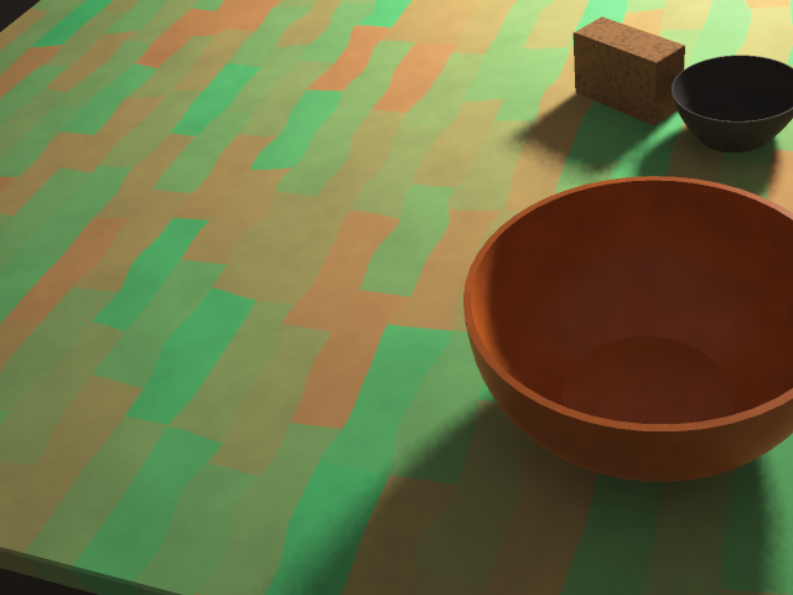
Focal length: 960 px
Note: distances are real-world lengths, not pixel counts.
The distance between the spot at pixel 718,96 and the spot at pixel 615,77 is 94 mm.
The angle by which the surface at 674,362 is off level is 0 degrees.
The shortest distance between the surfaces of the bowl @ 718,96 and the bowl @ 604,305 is 166 mm.
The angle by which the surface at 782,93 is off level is 63 degrees.
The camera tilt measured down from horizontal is 41 degrees.
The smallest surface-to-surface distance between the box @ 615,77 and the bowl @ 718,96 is 6 mm.
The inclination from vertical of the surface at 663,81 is 0 degrees.
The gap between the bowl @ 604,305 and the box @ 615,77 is 223 mm.
